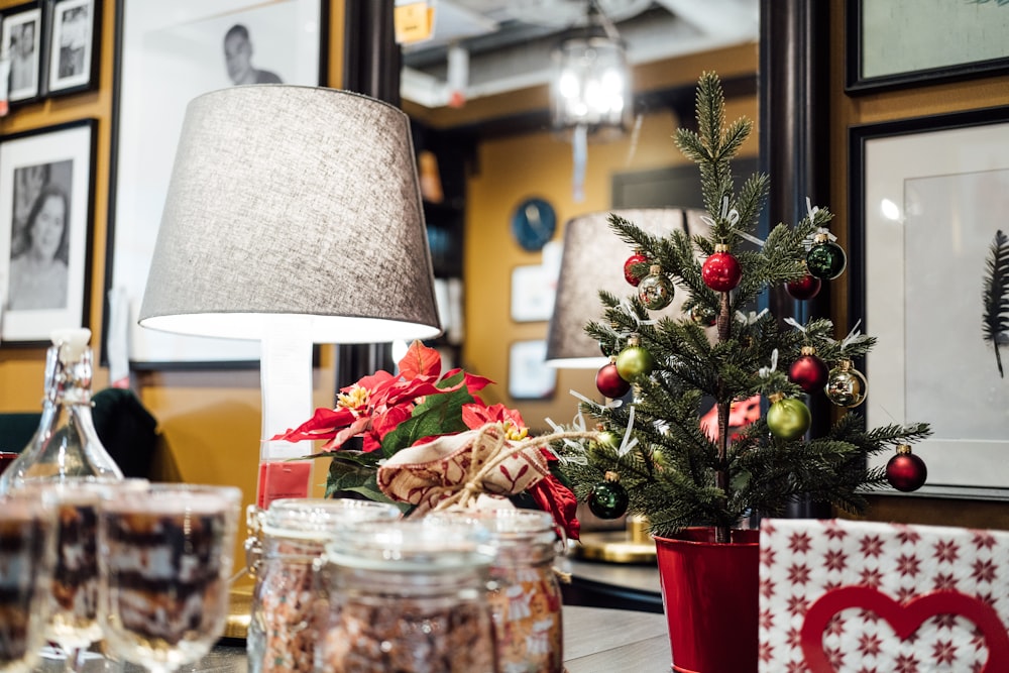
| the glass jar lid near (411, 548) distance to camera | 1.02 m |
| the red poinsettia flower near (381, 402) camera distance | 1.43 m |
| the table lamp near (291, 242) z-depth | 1.51 m |
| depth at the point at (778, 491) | 1.36 m |
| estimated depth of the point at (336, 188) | 1.54 m |
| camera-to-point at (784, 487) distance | 1.36 m |
